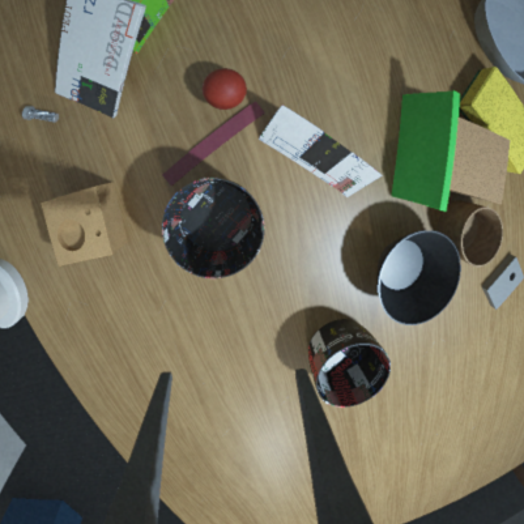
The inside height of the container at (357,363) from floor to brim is 6 centimeters.
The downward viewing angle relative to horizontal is 72 degrees.
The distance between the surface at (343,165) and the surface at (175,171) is 16 centimeters.
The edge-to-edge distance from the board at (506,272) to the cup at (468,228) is 7 centimeters.
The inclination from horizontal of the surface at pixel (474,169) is 0 degrees.
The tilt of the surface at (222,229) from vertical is 90 degrees.
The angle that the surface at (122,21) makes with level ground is 38 degrees.
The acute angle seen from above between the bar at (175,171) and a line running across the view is 37 degrees.
